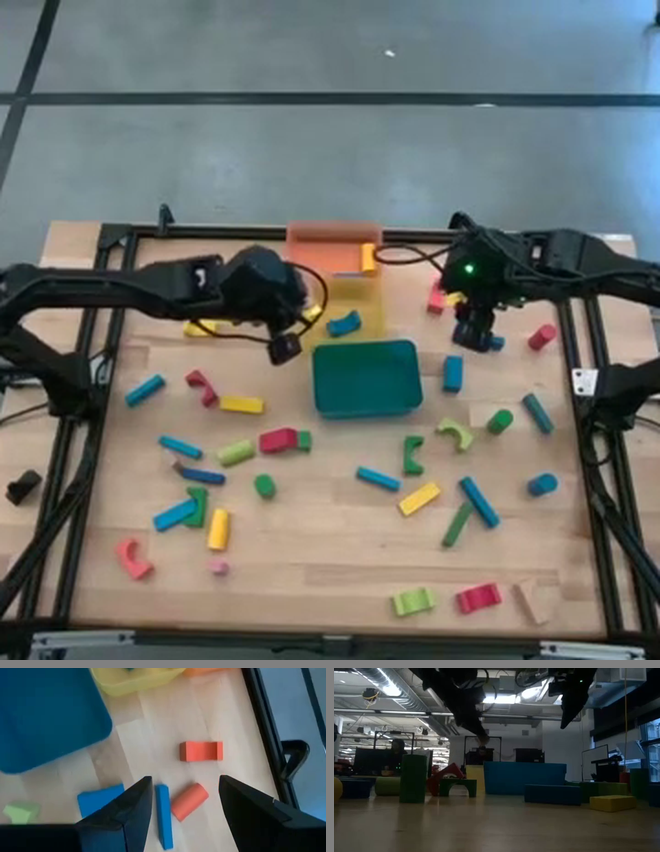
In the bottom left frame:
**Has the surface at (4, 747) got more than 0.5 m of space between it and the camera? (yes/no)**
no

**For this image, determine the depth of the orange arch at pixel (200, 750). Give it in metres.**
0.300 m, roughly.

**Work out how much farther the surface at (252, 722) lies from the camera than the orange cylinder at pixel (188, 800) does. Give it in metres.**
The surface at (252, 722) is farther by 0.053 m.

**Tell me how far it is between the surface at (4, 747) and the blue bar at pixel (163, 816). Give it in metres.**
Just about 0.214 m.

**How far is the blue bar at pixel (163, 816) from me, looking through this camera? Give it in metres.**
0.273 m, roughly.

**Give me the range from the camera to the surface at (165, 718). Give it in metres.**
0.301 m, roughly.

